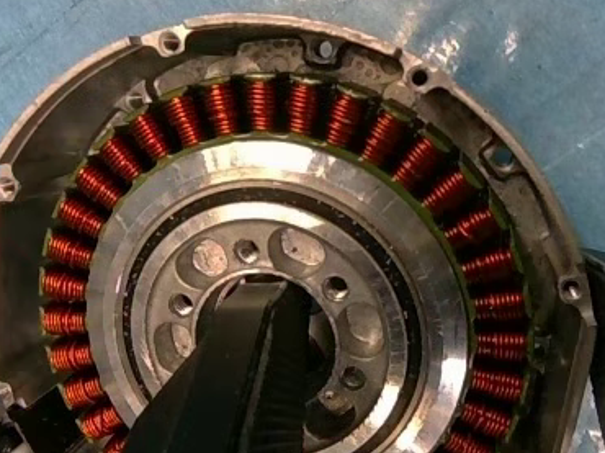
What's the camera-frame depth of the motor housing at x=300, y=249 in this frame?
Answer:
roughly 9.6 cm
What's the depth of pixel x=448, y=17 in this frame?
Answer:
roughly 10.9 cm
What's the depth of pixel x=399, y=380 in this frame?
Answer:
roughly 9.8 cm
